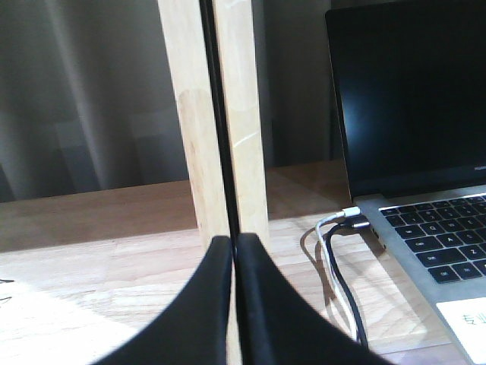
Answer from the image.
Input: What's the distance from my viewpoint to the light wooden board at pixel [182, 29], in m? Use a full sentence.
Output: The distance from the camera to the light wooden board at pixel [182, 29] is 0.179 m.
